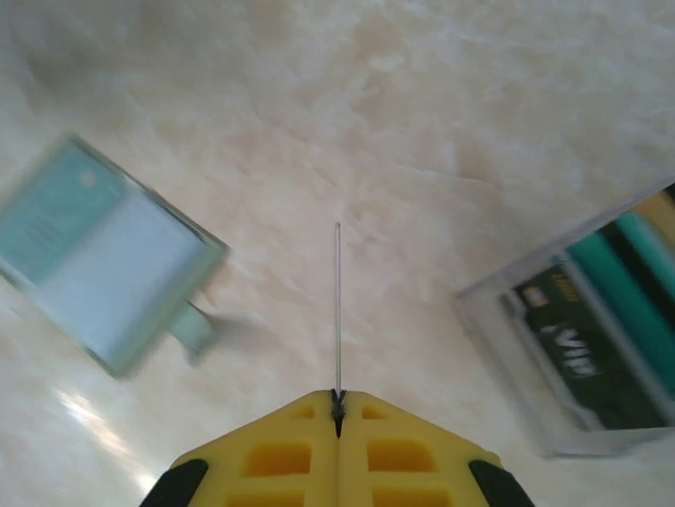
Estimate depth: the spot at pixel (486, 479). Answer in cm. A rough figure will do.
6cm

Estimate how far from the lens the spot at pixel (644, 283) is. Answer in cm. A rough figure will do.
20cm

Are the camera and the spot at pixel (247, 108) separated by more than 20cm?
yes

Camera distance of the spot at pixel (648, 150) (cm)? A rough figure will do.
28cm

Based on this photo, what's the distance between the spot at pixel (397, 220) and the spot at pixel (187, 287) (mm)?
145mm

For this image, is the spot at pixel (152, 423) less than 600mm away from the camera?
yes

